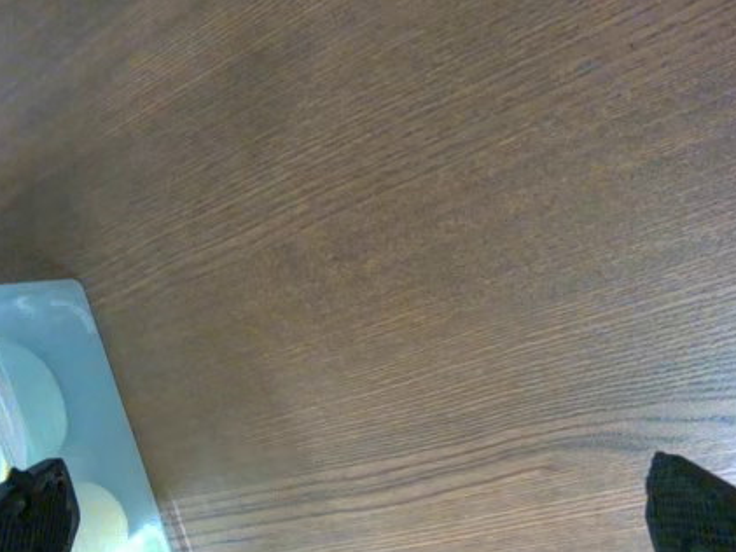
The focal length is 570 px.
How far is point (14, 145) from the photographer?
1.241ft

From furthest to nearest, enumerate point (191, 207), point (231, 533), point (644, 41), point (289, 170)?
point (231, 533)
point (191, 207)
point (289, 170)
point (644, 41)

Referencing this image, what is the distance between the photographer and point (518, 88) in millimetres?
281

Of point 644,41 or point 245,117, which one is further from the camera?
point 245,117

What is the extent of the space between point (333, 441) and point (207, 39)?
247 millimetres

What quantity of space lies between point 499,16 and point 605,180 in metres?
0.10

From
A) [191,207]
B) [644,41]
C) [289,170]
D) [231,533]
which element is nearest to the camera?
[644,41]

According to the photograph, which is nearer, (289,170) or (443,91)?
(443,91)

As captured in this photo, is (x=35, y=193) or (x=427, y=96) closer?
(x=427, y=96)

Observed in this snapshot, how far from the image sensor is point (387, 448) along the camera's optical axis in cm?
32.7

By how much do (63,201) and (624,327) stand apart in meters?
0.35

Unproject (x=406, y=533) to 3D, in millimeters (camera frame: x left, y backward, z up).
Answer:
(-22, -331, -151)

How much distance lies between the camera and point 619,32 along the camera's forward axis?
0.871 ft

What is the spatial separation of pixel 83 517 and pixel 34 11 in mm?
320

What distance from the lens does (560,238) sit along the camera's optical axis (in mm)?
285

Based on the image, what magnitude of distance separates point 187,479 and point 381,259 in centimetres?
20.2

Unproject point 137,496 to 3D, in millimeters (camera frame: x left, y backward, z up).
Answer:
(154, -371, -148)

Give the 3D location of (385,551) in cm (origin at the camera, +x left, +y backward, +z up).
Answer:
(-1.0, -33.6, -16.4)

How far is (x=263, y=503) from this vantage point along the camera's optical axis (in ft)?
1.17

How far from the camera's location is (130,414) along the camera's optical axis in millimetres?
379

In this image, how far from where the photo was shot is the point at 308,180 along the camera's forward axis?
0.32 m

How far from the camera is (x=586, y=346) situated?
0.29 m

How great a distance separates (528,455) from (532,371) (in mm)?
46
